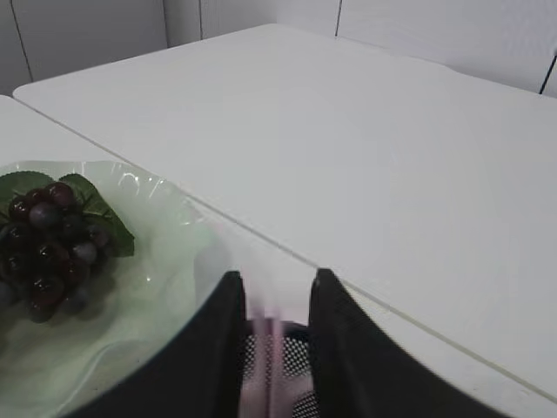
What's the z-distance of point 389,189 from the camera? I need it in cm. Answer in JSON.
Answer:
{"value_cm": 43.7}
If I'm looking through this camera, how far away is point 422,347? I need it in cm. Answer in JSON.
Answer:
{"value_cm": 28.3}
Can you measure point 319,115 to point 389,189? I need it in cm. Answer in JSON.
Answer:
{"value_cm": 18.1}
Point 204,88 and point 297,22: which is further from the camera? Answer in JSON.
Answer:
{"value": "point 297,22"}
If I'm looking through this camera, how far away is point 319,115? I need it in cm. Answer in JSON.
Answer:
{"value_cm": 57.6}
Depth of point 520,206 from the viewer? I need it in cm. Answer in JSON.
Answer:
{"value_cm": 42.3}
Tell me the distance from the camera to point 412,158. I need it in cm. Answer in JSON.
Answer:
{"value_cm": 49.3}
